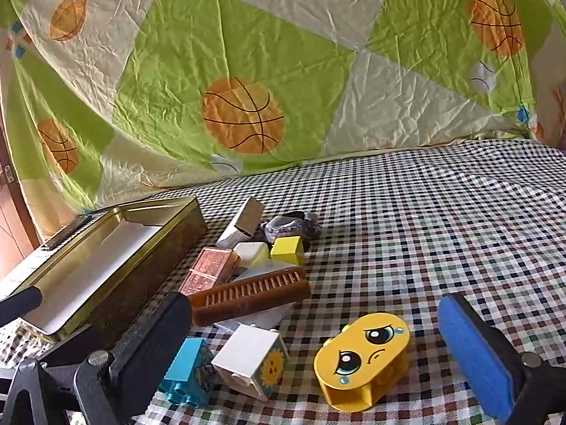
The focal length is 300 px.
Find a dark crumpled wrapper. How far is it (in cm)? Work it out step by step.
Position in the image: (291, 226)
Endpoints: (262, 228), (320, 230)
Span in the image = sqrt((320 - 262)**2 + (230 - 228)**2) = 58 px
True span ~ 6.5 cm
Depth = focal length * true span / span in the image = 300 * 6.5 / 58 = 33.6 cm
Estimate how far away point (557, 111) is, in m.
0.508
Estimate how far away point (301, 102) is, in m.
0.519
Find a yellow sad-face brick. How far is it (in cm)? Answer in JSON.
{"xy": [362, 359], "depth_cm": 14.7}
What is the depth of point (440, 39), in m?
0.460
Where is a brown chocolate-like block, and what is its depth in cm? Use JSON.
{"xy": [209, 269], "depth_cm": 25.5}
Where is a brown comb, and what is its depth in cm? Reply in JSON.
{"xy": [253, 296], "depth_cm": 20.3}
